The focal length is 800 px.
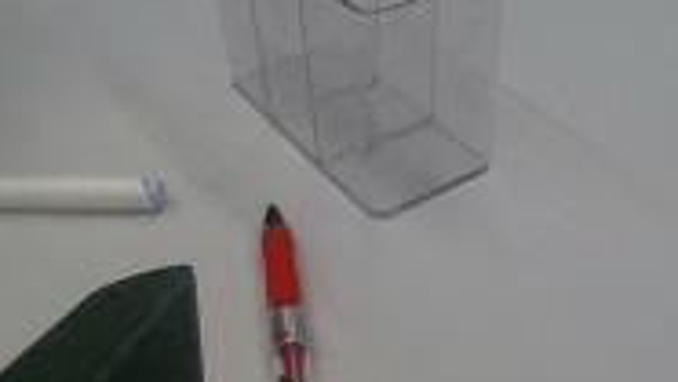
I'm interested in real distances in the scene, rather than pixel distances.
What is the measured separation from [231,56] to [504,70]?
131mm

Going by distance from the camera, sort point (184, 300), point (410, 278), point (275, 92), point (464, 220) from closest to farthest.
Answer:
point (184, 300) → point (410, 278) → point (464, 220) → point (275, 92)

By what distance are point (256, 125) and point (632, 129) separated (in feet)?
0.551

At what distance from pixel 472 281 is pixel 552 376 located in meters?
0.049

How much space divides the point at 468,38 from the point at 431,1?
2.6 centimetres

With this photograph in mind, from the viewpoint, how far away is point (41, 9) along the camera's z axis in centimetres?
46.1

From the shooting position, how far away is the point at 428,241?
29.7 cm

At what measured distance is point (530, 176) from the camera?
1.068ft

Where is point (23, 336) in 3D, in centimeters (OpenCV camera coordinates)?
(-10.4, 4.9, 27.1)

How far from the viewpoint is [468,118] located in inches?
12.02

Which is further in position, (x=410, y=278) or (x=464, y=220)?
(x=464, y=220)

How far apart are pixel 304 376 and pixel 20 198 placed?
0.471 feet

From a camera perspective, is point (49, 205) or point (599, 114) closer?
point (49, 205)

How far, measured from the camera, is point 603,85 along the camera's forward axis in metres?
0.377

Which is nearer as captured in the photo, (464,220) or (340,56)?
(340,56)

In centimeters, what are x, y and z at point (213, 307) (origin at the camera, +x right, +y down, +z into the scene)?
(-4.3, 4.1, 27.7)

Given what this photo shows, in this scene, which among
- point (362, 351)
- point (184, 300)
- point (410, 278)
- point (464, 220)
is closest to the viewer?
point (184, 300)

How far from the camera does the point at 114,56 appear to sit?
16.44 inches

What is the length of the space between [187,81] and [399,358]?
19.8cm

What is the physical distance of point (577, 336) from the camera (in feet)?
0.843

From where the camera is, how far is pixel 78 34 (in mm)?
437

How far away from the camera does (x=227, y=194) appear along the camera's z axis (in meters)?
0.325

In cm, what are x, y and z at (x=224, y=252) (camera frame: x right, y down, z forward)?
(-4.2, 2.3, 29.8)
